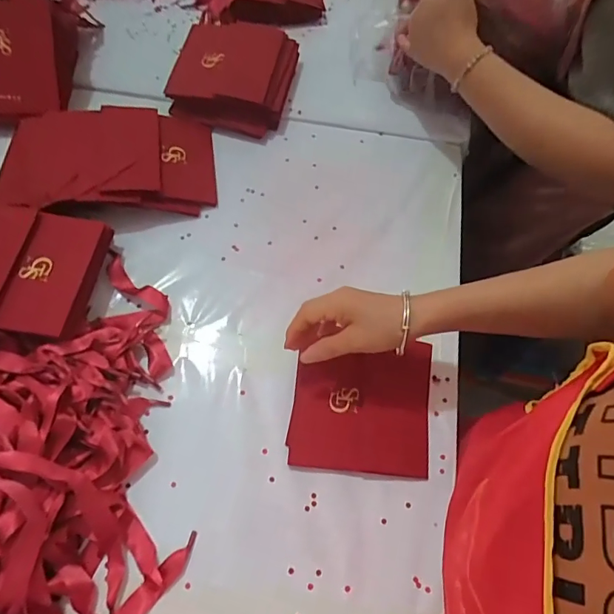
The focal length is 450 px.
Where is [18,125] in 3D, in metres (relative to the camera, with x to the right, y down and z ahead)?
(-0.380, -0.239, 0.597)

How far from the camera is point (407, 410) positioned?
18.56 inches

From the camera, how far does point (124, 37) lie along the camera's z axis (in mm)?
717

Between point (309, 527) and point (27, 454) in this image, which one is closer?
point (27, 454)

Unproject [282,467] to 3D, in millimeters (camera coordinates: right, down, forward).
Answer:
(-25, 159, 450)

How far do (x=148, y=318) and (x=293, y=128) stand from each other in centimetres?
34.2

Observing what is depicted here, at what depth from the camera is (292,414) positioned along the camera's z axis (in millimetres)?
467

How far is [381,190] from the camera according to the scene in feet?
1.986

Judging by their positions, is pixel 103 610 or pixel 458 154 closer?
pixel 103 610

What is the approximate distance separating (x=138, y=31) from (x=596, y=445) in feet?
2.726

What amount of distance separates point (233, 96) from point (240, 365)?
14.03 inches

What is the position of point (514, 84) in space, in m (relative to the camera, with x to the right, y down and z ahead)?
(0.220, -0.235, 0.480)

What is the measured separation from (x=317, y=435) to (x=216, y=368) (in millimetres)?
131

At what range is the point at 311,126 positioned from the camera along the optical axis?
25.75 inches

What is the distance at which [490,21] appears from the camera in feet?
1.707

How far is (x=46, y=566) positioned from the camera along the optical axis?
15.09 inches

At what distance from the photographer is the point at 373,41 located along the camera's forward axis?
65.3 centimetres

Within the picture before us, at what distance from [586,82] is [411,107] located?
21.6cm

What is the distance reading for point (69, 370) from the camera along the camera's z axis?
449mm

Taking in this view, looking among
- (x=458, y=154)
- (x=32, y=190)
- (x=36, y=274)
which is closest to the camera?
(x=36, y=274)

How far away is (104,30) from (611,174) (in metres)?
0.745

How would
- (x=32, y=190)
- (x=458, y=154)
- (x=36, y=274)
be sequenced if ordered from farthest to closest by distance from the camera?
(x=458, y=154) → (x=32, y=190) → (x=36, y=274)

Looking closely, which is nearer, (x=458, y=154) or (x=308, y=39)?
(x=458, y=154)
